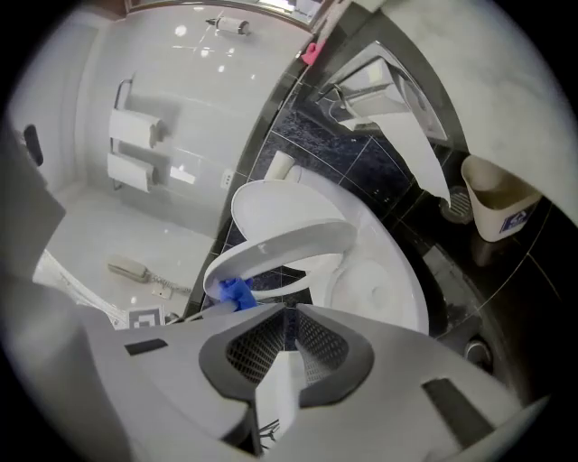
Who's closer to the camera, the surface at 289,133 or the surface at 396,126? surface at 396,126
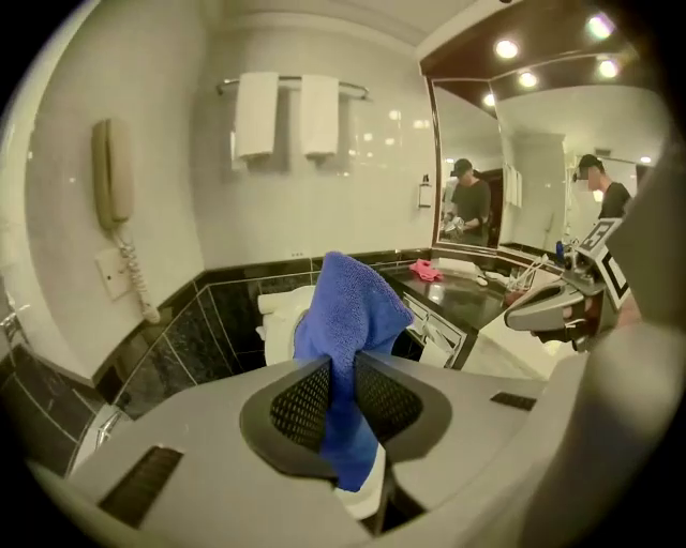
Who's closer to the camera, the surface at 230,279 or the surface at 434,164? surface at 230,279
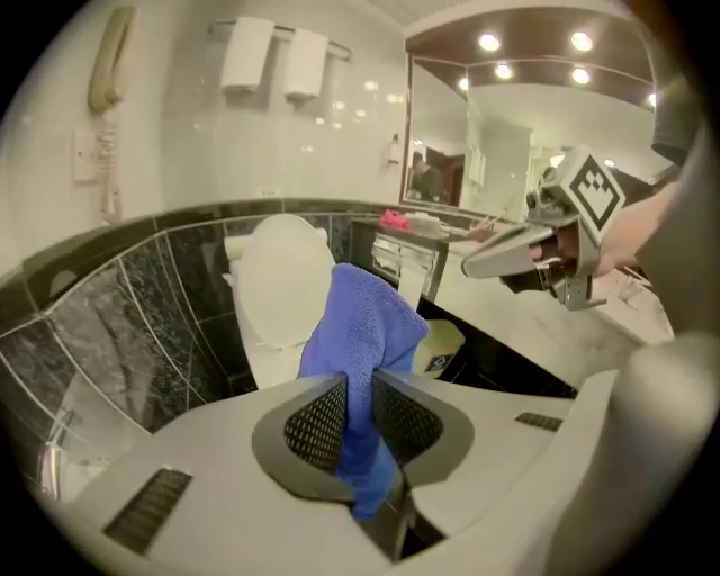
Who's closer to the camera, the surface at 298,351 or the surface at 367,161? surface at 298,351
